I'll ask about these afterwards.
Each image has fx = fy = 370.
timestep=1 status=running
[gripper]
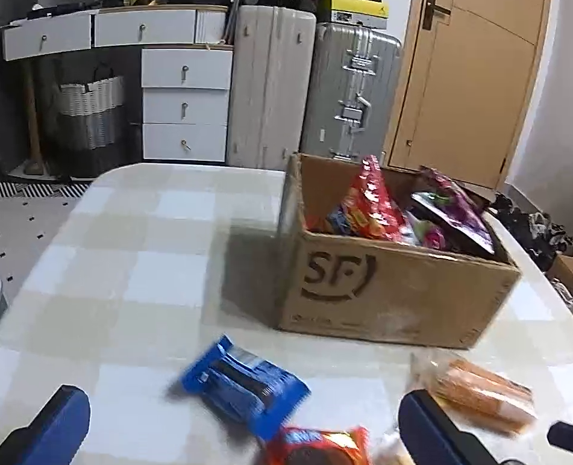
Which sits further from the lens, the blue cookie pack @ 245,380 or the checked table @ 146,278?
checked table
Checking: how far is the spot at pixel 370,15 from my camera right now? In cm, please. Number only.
146.5
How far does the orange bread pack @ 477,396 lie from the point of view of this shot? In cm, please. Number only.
26.8
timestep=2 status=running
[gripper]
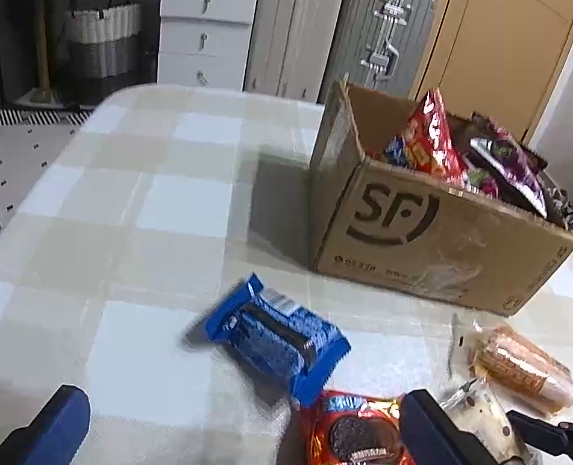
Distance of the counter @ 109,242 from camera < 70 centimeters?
Yes.
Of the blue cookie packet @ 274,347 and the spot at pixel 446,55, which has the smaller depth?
blue cookie packet @ 274,347
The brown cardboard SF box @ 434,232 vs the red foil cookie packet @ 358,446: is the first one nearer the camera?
No.
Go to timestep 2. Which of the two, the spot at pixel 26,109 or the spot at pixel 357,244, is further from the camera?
spot at pixel 26,109
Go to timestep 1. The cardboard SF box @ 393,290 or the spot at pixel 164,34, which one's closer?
cardboard SF box @ 393,290
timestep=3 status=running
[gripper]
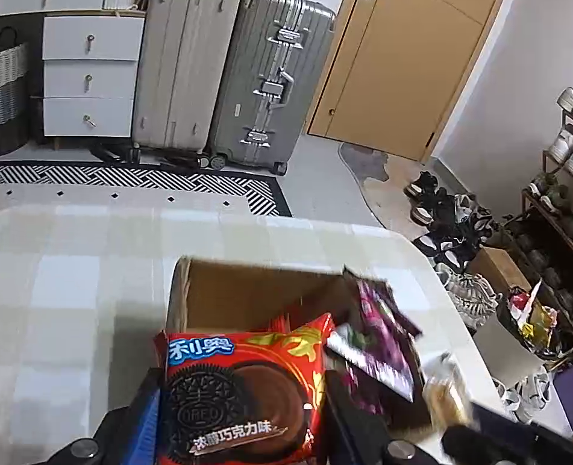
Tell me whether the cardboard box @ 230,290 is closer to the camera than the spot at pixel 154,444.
No.
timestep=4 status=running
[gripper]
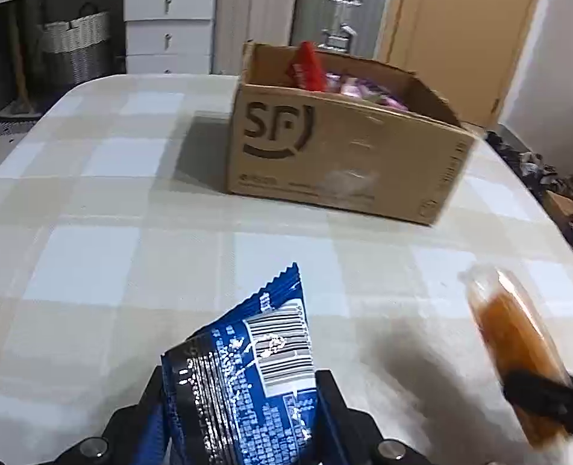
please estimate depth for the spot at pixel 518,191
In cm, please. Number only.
50.9
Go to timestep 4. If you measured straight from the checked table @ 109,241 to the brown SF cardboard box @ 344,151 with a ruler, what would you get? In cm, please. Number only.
21.9
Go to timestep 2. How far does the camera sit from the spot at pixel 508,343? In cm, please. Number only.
25.8
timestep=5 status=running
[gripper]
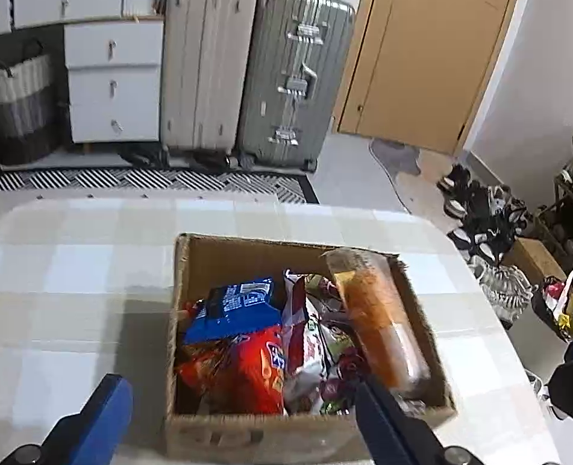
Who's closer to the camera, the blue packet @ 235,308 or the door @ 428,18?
blue packet
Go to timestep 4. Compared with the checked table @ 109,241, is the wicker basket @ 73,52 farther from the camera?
Yes.
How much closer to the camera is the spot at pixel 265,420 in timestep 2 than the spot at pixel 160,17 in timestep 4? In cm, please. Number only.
125.0
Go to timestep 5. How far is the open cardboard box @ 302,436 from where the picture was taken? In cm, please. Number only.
21.3
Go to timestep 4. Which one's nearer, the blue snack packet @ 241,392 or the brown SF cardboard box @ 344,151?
blue snack packet
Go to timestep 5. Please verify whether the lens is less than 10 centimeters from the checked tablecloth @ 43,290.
No.
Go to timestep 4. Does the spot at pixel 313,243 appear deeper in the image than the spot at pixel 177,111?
No.
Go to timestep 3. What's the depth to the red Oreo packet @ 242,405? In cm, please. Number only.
9.4
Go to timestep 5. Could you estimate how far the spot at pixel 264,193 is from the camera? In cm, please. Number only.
166.9
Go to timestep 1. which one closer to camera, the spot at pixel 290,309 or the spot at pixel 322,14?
spot at pixel 290,309
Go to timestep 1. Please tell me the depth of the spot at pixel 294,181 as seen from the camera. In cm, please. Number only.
37.6
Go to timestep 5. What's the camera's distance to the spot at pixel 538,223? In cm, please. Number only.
174.9
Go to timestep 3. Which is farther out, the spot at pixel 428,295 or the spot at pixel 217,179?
spot at pixel 217,179
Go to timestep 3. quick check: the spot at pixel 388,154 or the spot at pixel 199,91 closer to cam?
spot at pixel 199,91
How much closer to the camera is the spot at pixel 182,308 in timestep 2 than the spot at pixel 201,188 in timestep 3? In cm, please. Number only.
137.2
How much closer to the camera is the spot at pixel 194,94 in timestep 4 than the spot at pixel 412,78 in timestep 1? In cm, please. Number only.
169.4
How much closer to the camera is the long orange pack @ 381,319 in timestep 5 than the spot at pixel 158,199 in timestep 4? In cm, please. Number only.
5.4
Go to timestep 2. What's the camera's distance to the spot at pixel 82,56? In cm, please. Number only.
143.9
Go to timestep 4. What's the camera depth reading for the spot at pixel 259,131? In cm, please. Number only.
32.0
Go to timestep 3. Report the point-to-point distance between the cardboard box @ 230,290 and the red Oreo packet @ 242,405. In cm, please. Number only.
27.0
